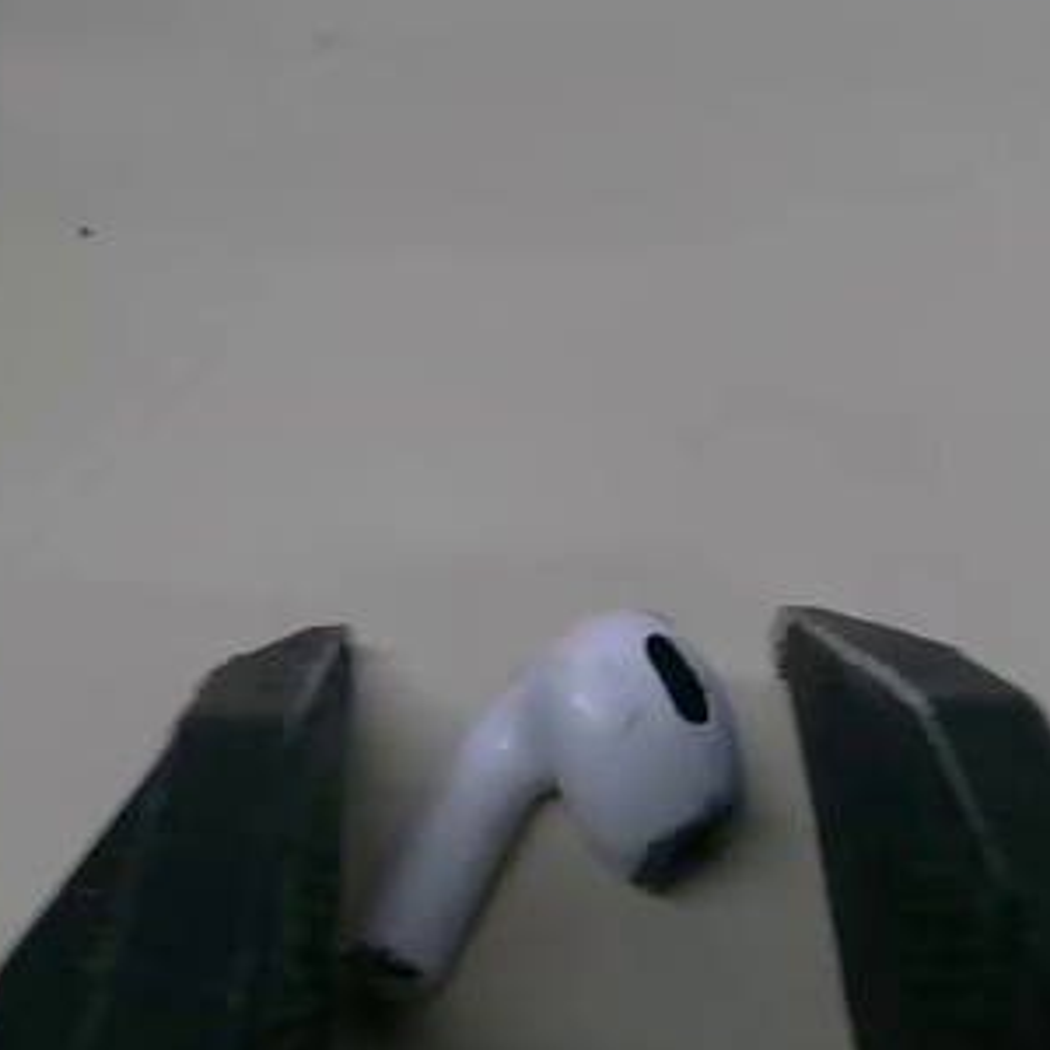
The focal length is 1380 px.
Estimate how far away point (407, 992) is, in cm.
8.9
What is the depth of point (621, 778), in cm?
9.0
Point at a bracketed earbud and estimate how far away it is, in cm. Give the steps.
Position in the image: (603, 754)
Edge pixels: (385, 994), (709, 669)
Span in pixels = sqrt((709 - 385)**2 + (994 - 669)**2) = 459 px
Real span ~ 3.0 cm
Distance from the camera = focal length * real span / span in pixels = 1380 * 3.0 / 459 = 9.0 cm
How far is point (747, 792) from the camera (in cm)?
9.7
